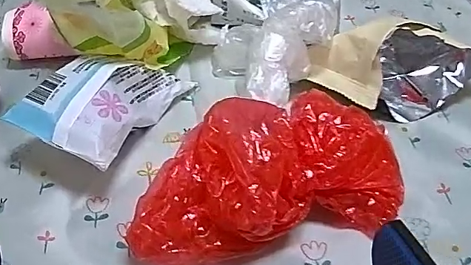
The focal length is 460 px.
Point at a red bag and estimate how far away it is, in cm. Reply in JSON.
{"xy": [248, 172], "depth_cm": 20.7}
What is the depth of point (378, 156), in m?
0.239
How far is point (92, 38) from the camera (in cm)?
30.5
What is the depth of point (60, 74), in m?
0.295
